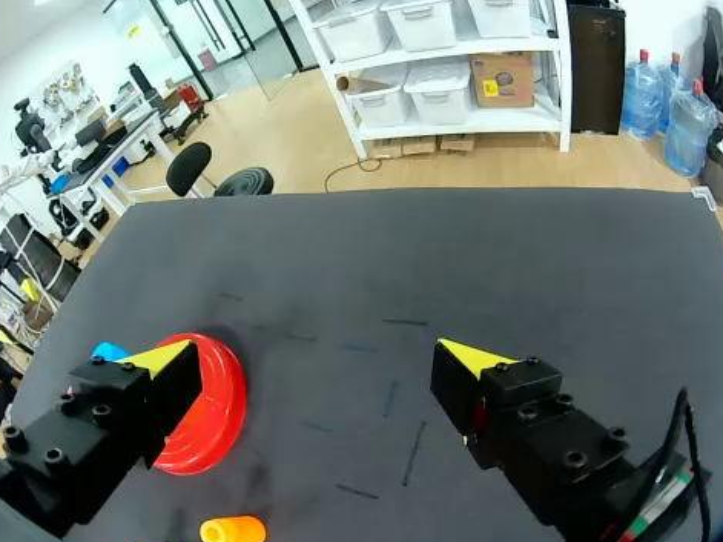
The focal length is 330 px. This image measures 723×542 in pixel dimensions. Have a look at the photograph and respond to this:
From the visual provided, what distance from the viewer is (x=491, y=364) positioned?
0.090 metres

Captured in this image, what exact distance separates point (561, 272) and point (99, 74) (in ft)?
16.566

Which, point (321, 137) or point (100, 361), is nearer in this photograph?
point (100, 361)

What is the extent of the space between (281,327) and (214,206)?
0.318m

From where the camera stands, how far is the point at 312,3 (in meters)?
1.479

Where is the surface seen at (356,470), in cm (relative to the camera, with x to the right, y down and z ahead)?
(0.1, 16.6, 23.2)

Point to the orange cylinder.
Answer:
(234, 530)

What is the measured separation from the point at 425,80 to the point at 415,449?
4.831 feet

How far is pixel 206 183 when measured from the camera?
1847mm

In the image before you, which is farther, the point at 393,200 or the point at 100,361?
the point at 393,200

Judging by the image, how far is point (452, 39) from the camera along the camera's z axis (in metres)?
0.998

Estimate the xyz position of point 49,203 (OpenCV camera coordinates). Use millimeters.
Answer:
(-2753, -504, 1839)

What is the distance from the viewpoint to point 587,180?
45.85 inches

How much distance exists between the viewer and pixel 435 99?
1285 millimetres

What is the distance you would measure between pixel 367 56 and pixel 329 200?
1.126 meters

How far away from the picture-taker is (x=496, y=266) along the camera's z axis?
302mm

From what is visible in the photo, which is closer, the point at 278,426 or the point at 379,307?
the point at 278,426

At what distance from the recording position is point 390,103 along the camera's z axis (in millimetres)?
1422
